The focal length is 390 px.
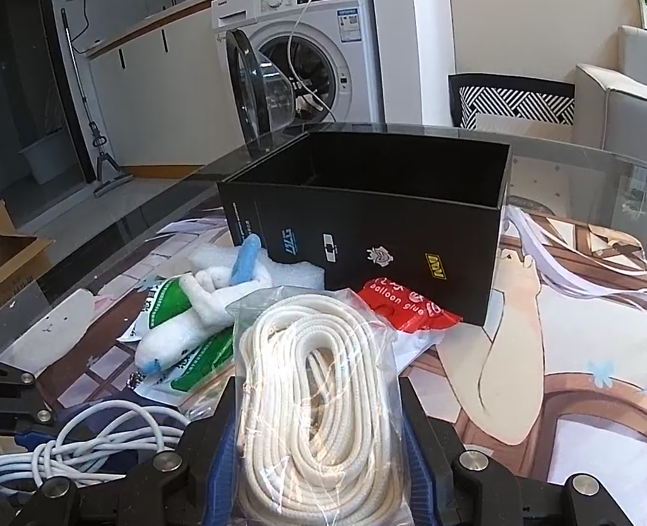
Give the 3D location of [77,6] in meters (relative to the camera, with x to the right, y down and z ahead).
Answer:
(-1.459, -1.591, 1.602)

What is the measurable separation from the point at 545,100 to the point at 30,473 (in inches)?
67.91

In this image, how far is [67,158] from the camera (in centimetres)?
232.8

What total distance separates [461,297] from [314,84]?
46.27 inches

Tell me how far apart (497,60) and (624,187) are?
121.9cm

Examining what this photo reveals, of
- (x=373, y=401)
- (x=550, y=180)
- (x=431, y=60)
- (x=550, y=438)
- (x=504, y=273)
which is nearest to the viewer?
(x=373, y=401)

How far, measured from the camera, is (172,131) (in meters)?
1.81

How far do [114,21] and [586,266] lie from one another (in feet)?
8.81

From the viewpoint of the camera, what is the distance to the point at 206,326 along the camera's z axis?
197 millimetres

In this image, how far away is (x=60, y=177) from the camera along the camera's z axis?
2.36 m

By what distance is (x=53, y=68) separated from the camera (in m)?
1.71

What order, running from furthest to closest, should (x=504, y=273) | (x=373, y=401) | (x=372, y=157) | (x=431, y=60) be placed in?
(x=431, y=60) → (x=372, y=157) → (x=504, y=273) → (x=373, y=401)

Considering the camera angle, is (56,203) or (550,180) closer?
(550,180)

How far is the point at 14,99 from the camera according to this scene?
1791mm

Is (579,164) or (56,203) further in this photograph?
(56,203)

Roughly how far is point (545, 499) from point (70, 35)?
8.658 feet

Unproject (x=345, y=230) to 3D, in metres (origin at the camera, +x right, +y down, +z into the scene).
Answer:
(0.013, -0.018, 0.220)

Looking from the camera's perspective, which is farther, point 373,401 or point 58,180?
point 58,180

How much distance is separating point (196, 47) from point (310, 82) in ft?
2.13

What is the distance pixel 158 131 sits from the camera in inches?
73.49

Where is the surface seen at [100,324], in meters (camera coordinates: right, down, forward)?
(-0.169, 0.044, 0.258)

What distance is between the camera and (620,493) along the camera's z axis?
108 mm

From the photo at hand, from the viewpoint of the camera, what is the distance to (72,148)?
2.28 meters
